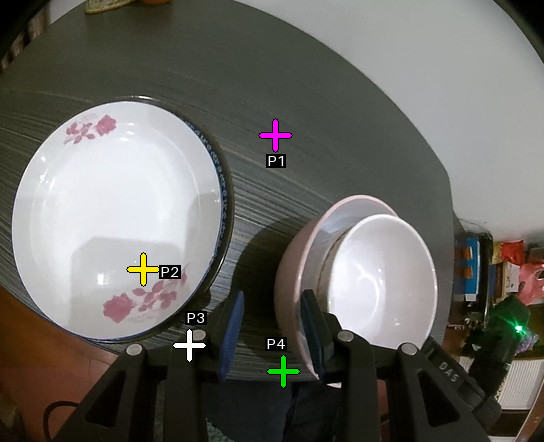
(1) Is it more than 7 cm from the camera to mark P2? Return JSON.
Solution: {"value": true}
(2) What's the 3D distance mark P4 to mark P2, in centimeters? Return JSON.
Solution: {"value_cm": 16.9}
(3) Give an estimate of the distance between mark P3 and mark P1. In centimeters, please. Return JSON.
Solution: {"value_cm": 21.5}
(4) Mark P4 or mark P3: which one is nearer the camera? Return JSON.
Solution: {"value": "mark P3"}
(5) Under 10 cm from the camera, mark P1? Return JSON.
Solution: {"value": false}
